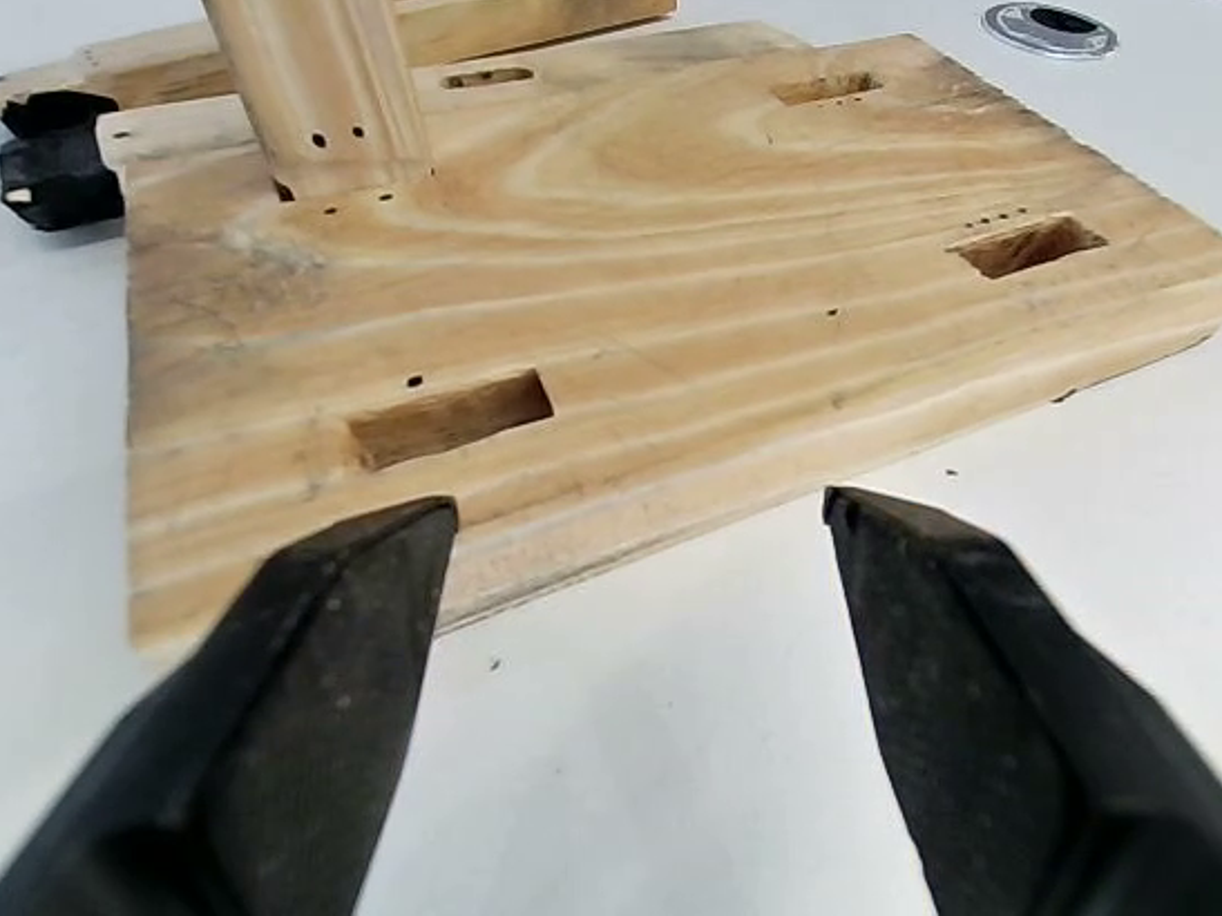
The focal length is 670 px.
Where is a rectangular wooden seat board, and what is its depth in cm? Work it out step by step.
Pixel: (664, 302)
Endpoints: (131, 428), (1162, 197)
Size in pixels = √((1162 - 131)² + (428 - 197)²) = 1057 px
Real size ≈ 26.6 cm
Depth = focal length · real size / size in pixels = 670 · 26.6 / 1057 = 16.9 cm
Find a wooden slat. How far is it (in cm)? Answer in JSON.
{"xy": [481, 12], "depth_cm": 26.6}
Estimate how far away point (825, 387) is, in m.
0.145
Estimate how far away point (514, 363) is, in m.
0.144
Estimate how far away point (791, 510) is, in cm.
15.8
